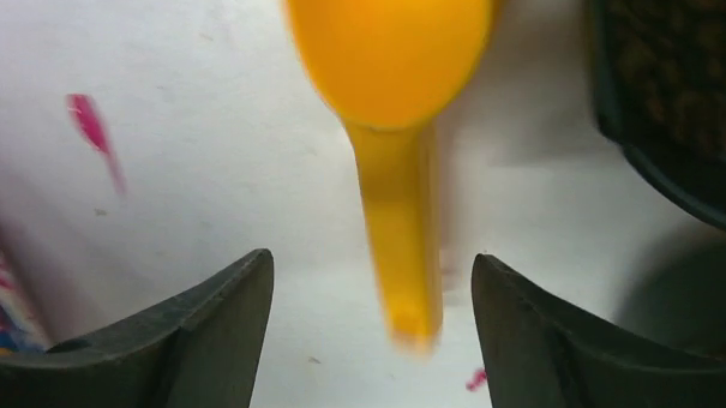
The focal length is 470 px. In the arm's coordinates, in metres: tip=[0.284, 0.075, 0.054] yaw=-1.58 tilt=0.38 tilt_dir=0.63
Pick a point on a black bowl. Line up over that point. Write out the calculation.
Black bowl: at (724, 192)
Spot straight below the gripper: (384, 229)
Error right in the picture ~ 0.091 m
Error up in the picture ~ 0.036 m
Picture right, in the arm's axes = (cos(yaw), sin(yaw)) = (cos(-1.58), sin(-1.58)) = (-0.009, -1.000)
Picture up, in the arm's axes = (-sin(yaw), cos(yaw)) = (1.000, -0.009)
Move = error right * picture right + error up * picture up = 0.091 * (-0.009, -1.000) + 0.036 * (1.000, -0.009) = (0.035, -0.091) m
Goal = tip + move = (0.284, 0.075) + (0.035, -0.091) = (0.319, -0.016) m
Length of the move = sqrt(0.035**2 + (-0.091)**2) = 0.097 m
Lined up already (within 0.02 m)? 0.097 >= 0.02, so no
